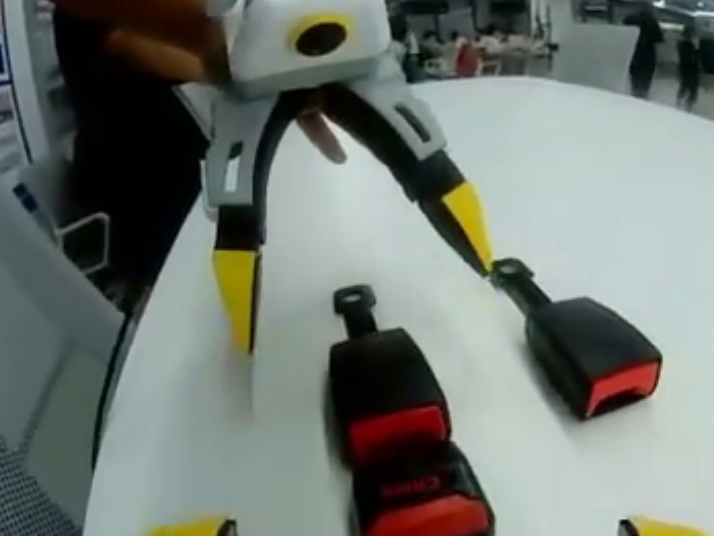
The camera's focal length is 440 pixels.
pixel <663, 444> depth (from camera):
6.4 in
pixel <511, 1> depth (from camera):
187.4 in
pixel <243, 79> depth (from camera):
7.1 in
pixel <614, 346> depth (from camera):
7.5 in
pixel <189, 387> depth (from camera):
10.5 in
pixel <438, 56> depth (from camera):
187.2 in
